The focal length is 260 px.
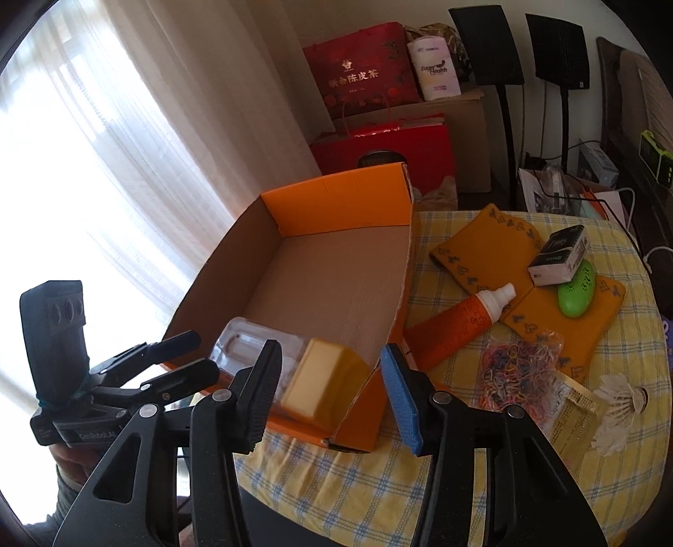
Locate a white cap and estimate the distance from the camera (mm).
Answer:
(496, 302), 196 mm

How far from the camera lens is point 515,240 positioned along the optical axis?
9.47 inches

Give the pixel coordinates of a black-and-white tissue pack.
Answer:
(557, 257)

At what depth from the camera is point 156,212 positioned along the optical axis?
0.346 meters

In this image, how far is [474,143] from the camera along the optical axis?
0.483 m

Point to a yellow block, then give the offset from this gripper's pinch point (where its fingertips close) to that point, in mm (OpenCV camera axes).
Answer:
(320, 379), offset (-8, 28, 28)

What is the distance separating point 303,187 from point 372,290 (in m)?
0.180

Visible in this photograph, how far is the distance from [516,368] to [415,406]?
0.159 metres

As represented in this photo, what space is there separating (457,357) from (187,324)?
0.310 metres

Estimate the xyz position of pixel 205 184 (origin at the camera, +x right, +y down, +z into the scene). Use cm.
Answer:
(-19.2, -14.5, 34.6)

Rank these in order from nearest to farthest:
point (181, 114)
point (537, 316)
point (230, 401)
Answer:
point (230, 401) → point (537, 316) → point (181, 114)

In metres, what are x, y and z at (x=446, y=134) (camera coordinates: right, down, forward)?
(0.232, -0.287, 0.418)

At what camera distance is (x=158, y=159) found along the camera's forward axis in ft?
0.961

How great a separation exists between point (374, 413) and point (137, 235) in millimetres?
429

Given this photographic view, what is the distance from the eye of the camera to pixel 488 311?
196 millimetres

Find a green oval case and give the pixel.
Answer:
[576, 290]

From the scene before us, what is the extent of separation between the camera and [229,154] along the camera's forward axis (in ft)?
1.143

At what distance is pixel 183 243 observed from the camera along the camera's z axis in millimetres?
413

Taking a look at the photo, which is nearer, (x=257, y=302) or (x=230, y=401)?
(x=230, y=401)

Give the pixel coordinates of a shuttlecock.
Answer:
(623,400)

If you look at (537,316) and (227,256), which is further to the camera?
(227,256)

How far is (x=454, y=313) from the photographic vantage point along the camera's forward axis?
0.706ft
